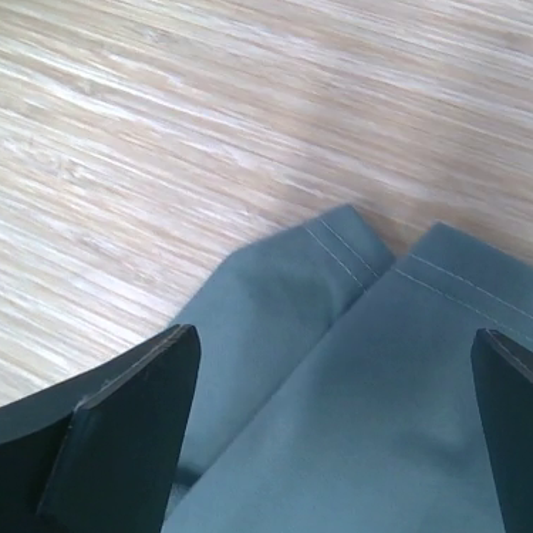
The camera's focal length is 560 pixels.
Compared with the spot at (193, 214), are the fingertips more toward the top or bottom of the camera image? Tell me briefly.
The fingertips are nearer the bottom of the camera image than the spot at (193, 214).
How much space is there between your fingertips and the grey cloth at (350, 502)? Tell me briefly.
From the fingertips, the distance to the grey cloth at (350, 502) comes to 7.8 centimetres.
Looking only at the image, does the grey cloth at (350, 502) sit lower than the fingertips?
Yes.
